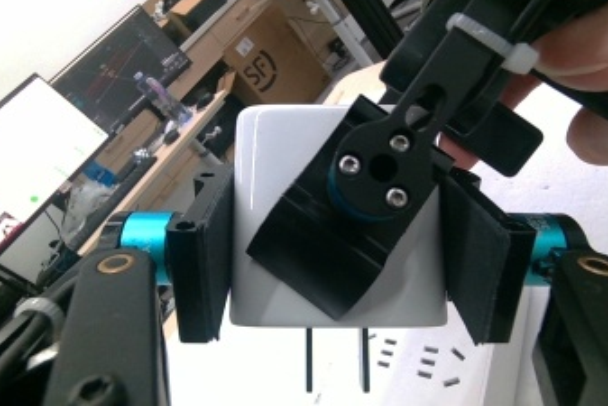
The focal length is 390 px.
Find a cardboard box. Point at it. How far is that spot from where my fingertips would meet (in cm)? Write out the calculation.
Where the fingertips would meet: pixel (333, 196), depth ≈ 11.2 cm
Cardboard box: pixel (282, 76), depth ≈ 264.4 cm
Ahead = object depth − fingertip depth = 264.4 − 11.2 = 253.2 cm
Right of the fingertips ≈ -11.7 cm
Down from the fingertips ≈ -76.2 cm
Distance = √(ahead² + right² + down²) = √(253.2² + (-11.7)² + (-76.2)²) = 264.7 cm
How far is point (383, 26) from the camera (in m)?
1.319
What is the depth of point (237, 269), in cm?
8.6
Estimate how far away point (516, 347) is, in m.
0.193
